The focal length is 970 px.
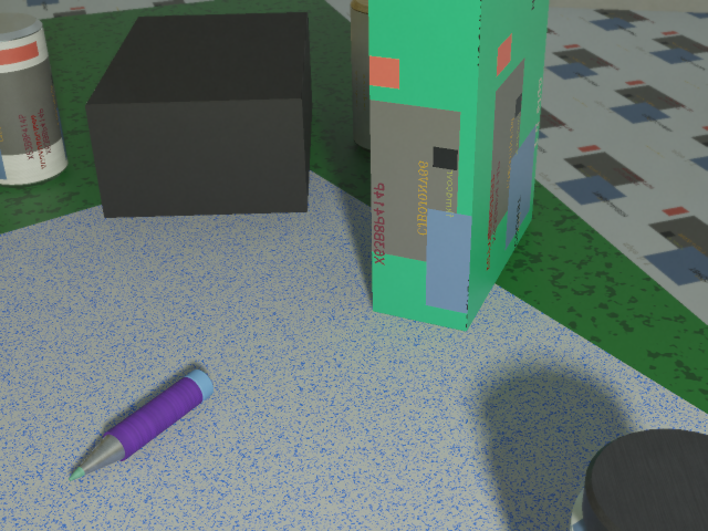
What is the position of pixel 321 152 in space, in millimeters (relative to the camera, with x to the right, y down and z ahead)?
(-27, -94, 810)

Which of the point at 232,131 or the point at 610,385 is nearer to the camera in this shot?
the point at 610,385

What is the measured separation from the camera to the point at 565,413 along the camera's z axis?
51.0 centimetres

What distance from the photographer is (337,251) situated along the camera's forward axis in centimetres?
66.3

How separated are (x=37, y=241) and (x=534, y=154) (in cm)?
35.2

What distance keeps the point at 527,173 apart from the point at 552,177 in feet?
6.188

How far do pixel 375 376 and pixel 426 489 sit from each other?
0.092 m

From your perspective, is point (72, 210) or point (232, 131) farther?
point (72, 210)

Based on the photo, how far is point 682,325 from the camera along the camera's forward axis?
579mm

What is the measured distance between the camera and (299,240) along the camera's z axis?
2.222 ft

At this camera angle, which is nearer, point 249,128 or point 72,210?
point 249,128

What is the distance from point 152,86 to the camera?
0.696 m

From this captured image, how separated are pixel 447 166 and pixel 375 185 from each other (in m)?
0.046

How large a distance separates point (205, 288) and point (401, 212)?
0.487 feet

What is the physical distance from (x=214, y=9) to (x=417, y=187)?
73.0 cm

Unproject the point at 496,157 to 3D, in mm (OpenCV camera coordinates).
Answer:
(82, -62, 563)

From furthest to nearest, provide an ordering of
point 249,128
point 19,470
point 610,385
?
1. point 249,128
2. point 610,385
3. point 19,470

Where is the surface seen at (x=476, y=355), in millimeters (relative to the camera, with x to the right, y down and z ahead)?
(70, 52, 555)

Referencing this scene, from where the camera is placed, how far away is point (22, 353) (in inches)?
22.32

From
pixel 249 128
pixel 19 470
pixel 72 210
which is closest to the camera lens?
pixel 19 470

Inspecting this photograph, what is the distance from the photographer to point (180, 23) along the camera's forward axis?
82.9 centimetres

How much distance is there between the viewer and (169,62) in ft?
2.432

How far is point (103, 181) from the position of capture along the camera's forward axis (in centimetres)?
69.7
